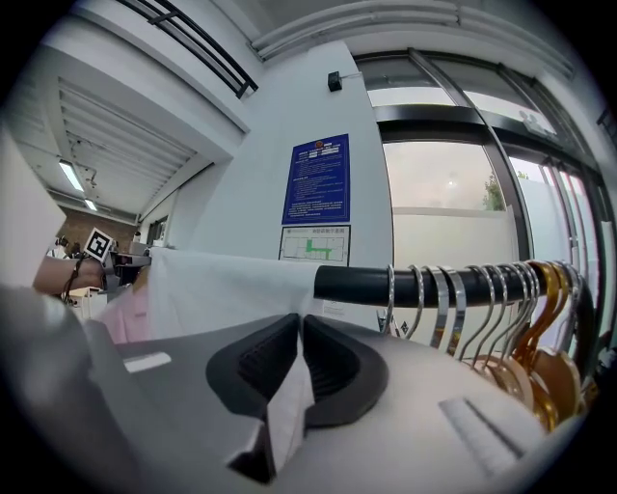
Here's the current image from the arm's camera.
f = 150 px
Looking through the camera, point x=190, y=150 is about 119.5 centimeters away.
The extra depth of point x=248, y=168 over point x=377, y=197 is 37.6 centimeters.
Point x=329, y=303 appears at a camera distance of 49.6 centimeters.
